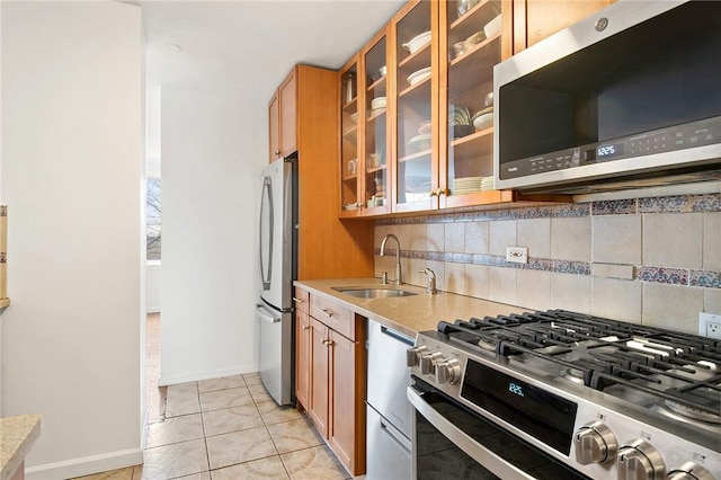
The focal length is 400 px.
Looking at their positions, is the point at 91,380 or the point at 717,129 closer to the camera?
the point at 717,129

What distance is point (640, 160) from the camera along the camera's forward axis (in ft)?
3.13

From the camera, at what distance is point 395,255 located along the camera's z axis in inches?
108

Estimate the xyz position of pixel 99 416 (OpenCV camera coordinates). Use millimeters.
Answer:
(-1343, 908, 2064)

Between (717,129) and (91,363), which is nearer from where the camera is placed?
(717,129)

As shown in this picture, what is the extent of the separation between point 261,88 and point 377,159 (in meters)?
1.49

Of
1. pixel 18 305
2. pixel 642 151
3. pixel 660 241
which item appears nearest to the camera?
pixel 642 151

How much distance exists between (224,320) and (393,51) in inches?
102

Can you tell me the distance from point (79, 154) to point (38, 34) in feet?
2.00

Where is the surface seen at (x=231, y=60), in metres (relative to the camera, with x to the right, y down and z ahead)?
(-0.88, -1.23, 2.74)

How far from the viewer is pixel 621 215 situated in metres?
1.36

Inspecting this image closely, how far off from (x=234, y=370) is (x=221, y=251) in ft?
3.44

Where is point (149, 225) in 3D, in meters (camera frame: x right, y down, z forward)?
(-3.44, -0.23, 6.53)

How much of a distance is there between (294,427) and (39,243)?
5.66 ft

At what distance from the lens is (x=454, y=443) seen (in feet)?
3.48

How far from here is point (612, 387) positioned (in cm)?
79

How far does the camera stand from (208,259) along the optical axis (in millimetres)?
3469

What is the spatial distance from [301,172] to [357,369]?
1.46m

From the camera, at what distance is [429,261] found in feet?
7.75

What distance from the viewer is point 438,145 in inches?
69.8

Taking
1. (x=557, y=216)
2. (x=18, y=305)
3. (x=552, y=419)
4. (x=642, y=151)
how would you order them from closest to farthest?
(x=552, y=419) < (x=642, y=151) < (x=557, y=216) < (x=18, y=305)

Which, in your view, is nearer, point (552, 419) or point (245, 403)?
point (552, 419)

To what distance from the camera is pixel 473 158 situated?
1634mm
